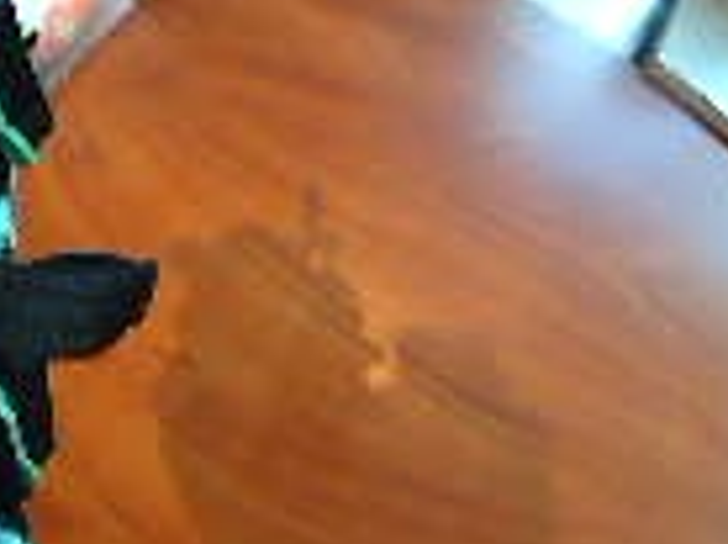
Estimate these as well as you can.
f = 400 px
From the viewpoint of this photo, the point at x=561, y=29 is 25.2 centimetres away.
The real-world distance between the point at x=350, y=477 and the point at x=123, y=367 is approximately 13.2 centimetres.
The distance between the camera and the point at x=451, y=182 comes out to 21.8 centimetres.
